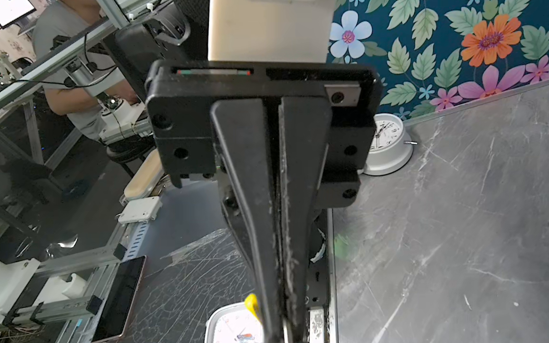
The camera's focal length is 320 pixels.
Depth estimate for the point at column 50, row 264, please. Measure in mm. Reply in plain English.
=> 846 millimeters, roughly.
Distance from camera: which is greater, the point at column 122, row 237 or the point at column 526, row 203? Reply in plain English.
=> Looks like the point at column 122, row 237.
hey which is further back, the point at column 391, row 305 or the point at column 385, row 195
Reply in plain English.
=> the point at column 385, row 195
